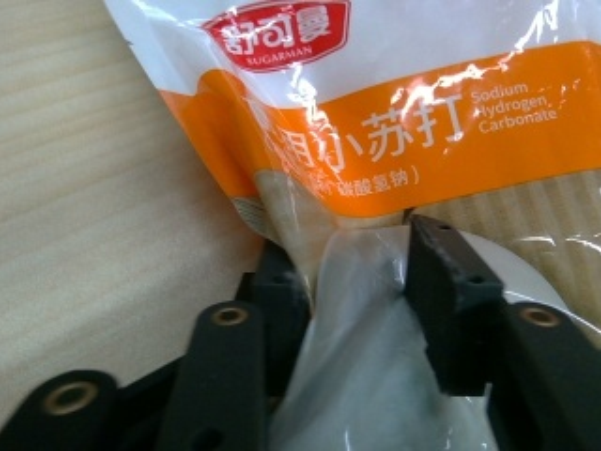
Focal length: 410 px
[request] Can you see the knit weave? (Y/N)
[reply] N
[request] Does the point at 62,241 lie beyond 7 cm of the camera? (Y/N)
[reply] Y
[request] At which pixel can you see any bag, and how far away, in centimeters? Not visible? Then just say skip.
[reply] 414,121, 11.3 cm
